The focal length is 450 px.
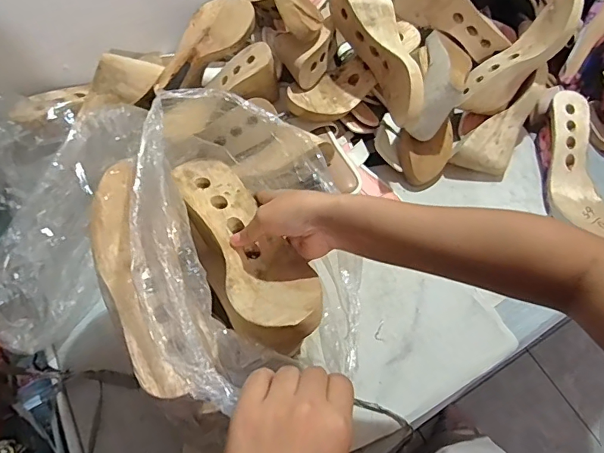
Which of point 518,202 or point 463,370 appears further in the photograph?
point 518,202

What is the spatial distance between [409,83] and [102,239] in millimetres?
413

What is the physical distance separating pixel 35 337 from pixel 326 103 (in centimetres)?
48.0

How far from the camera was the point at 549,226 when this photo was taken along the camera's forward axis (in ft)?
1.063

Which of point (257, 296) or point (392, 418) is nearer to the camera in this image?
point (257, 296)

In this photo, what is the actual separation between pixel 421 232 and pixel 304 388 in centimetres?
14.8

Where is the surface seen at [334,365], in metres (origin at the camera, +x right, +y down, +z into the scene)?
(0.027, 0.107, 0.359)

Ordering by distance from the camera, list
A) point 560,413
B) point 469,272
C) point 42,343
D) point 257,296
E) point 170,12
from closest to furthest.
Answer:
point 469,272
point 257,296
point 42,343
point 170,12
point 560,413

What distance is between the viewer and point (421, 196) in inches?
27.52

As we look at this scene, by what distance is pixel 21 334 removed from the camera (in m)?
0.567

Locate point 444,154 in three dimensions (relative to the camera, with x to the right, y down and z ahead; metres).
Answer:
(0.224, -0.113, 0.681)

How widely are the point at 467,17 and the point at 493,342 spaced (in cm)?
49.9

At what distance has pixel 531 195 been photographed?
26.77 inches

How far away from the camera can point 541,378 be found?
119.8 centimetres

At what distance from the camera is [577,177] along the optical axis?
65.0cm

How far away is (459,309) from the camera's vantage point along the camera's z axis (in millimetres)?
596

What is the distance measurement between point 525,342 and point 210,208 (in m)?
0.422

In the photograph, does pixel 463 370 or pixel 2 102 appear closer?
pixel 463 370

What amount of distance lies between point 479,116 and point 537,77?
106 millimetres

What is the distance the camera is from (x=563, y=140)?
2.154ft

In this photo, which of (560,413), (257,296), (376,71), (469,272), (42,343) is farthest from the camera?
(560,413)

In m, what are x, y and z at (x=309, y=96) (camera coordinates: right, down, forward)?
(0.013, -0.194, 0.666)

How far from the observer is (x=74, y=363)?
22.83 inches
